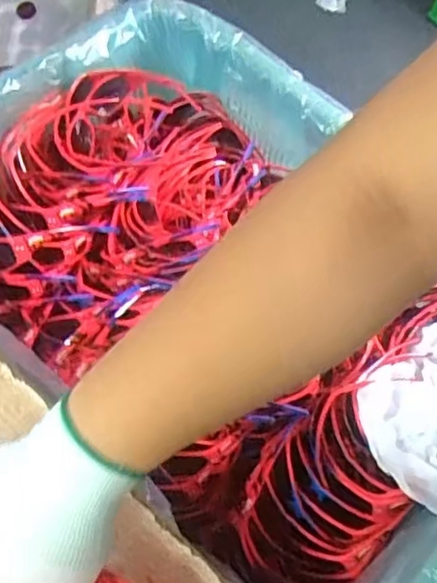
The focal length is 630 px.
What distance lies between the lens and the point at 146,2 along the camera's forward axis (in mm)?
777

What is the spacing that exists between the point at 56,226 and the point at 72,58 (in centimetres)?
21.7

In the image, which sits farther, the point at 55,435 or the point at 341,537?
the point at 341,537

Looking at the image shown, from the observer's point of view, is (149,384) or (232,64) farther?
(232,64)

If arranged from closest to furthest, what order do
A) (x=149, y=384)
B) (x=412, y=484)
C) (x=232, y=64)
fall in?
1. (x=149, y=384)
2. (x=412, y=484)
3. (x=232, y=64)

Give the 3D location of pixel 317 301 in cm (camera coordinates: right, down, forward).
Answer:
(5.0, 0.6, 31.3)

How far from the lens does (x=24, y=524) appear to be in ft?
1.081

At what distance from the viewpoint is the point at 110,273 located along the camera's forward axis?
0.692 m

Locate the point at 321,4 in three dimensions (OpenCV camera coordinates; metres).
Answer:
(0.338, -0.931, 2.053)

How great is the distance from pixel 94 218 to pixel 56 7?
2.255ft

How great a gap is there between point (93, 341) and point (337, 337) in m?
0.358

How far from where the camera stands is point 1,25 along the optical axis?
112.9 cm

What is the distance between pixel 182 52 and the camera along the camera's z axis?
781 mm

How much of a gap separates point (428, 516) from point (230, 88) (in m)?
0.553

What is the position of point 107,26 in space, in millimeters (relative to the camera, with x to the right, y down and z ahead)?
(-132, -318, 773)

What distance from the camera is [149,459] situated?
1.078 feet

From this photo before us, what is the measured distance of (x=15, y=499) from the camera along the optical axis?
34.2 centimetres

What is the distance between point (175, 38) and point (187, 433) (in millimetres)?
592

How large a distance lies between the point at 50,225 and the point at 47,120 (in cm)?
14.5

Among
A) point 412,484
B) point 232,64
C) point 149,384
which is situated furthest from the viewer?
point 232,64

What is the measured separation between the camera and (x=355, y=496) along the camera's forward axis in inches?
23.24

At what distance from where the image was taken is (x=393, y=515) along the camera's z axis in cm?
57.4
